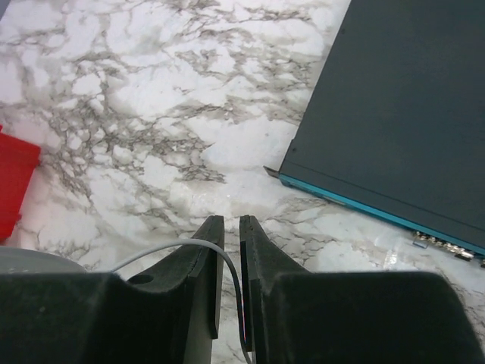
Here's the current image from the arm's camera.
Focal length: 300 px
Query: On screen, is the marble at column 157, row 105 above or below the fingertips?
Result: above
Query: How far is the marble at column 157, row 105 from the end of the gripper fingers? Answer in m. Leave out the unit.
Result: 0.342
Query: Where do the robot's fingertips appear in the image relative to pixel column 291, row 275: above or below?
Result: above
